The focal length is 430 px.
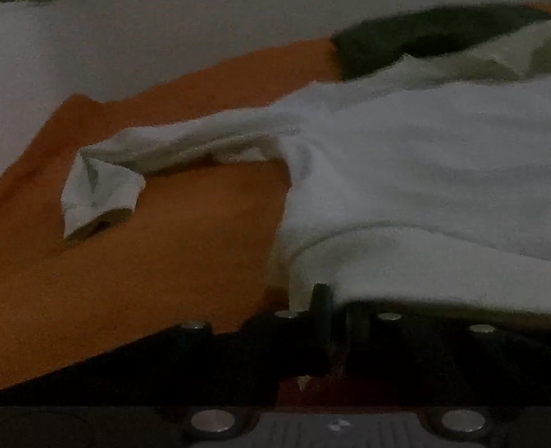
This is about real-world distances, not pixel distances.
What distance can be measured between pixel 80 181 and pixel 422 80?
0.52 meters

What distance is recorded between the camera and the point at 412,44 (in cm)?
65.0

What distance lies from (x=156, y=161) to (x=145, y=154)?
0.061 feet

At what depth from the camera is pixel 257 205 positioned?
0.42 m

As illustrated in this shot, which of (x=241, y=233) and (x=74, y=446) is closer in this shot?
(x=74, y=446)

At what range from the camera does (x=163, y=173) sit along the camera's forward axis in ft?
1.90

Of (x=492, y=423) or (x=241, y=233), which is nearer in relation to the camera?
(x=492, y=423)

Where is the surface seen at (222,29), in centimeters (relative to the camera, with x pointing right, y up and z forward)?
(-17.8, 58.7, 120.9)

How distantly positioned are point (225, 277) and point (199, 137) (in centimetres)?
26.6

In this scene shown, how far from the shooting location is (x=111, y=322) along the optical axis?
331 millimetres

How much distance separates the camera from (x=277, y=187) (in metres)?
0.44

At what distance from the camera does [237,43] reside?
4.025 feet

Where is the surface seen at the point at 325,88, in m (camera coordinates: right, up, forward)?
(0.070, 0.198, 0.601)

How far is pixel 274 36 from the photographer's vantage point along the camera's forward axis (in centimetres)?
121.8

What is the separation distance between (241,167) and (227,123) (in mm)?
68

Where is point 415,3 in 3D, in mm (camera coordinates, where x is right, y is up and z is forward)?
(425, 696, 1166)

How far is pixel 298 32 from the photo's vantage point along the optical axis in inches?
47.68

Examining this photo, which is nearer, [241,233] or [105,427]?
[105,427]

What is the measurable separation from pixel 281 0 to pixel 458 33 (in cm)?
70.9

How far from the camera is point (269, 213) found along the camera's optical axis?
0.40 m
